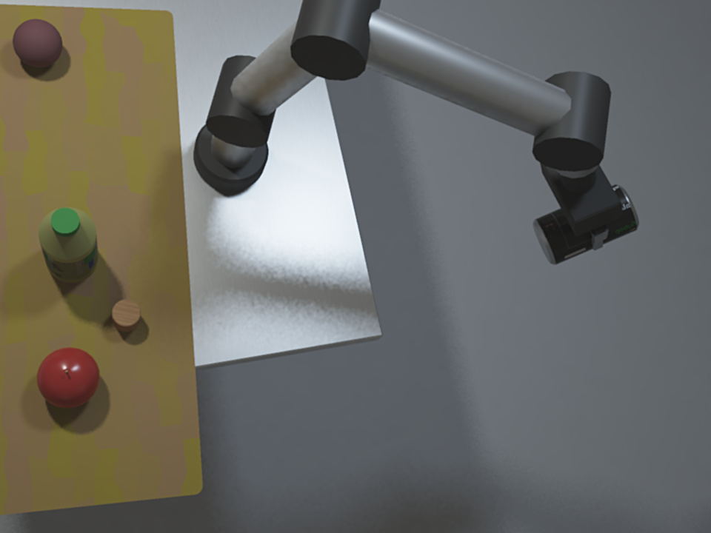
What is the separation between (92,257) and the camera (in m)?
1.037

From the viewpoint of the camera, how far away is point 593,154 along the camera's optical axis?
0.923 meters

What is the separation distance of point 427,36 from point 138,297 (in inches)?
19.53

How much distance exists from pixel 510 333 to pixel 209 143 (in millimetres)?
1165

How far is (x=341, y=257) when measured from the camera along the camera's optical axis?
1.184m

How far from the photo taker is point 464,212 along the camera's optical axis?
2178 millimetres

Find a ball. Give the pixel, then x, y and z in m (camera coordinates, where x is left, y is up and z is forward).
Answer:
(37, 43), at (0.400, 0.281, 1.104)

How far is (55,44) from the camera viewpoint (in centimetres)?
112.0

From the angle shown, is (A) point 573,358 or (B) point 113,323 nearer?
(B) point 113,323

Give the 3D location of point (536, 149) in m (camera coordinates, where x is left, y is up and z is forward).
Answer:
(-0.193, 0.125, 0.937)

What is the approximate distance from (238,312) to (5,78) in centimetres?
42.9

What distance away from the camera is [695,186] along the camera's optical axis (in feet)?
7.790

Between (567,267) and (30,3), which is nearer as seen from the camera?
(30,3)

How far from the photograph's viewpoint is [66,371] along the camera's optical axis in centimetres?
98.3

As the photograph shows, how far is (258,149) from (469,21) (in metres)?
1.358

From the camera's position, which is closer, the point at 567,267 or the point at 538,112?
the point at 538,112

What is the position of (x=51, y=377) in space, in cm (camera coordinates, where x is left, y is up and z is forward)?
(34.3, -12.5, 99.0)

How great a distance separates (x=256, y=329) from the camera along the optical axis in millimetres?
1127
